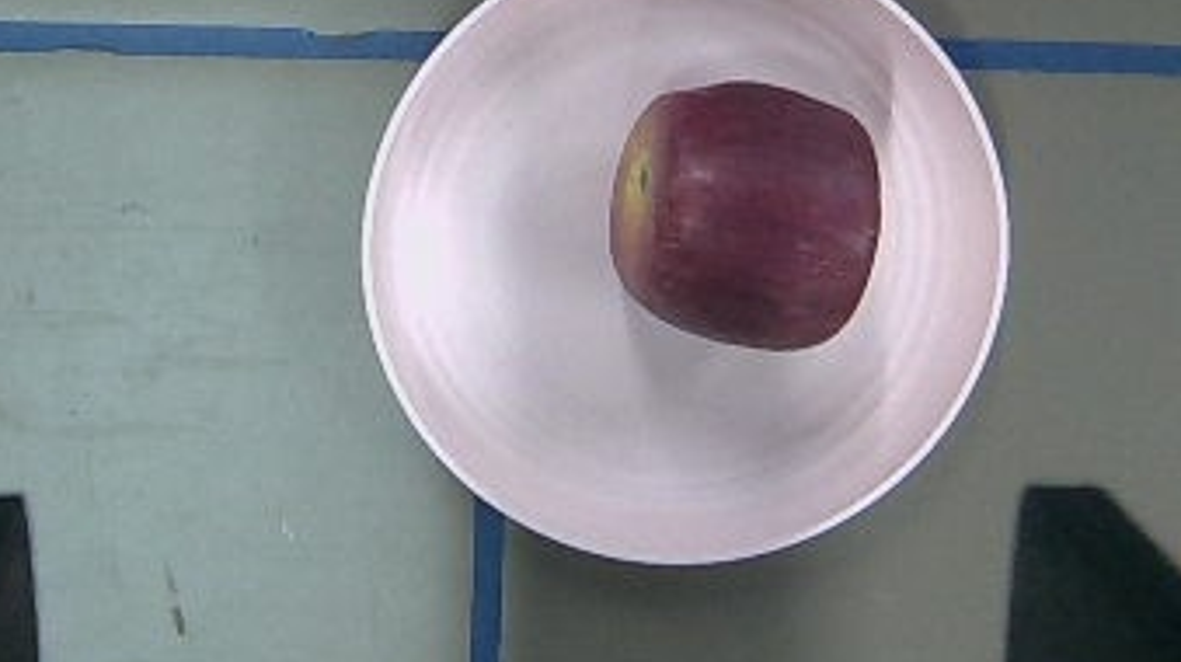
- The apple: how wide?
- 7.8 centimetres
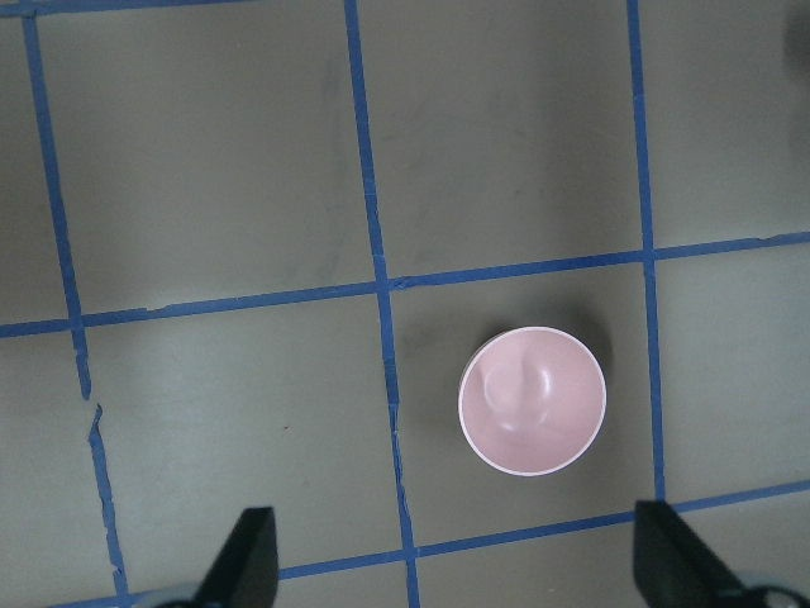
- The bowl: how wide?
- 11.7 centimetres
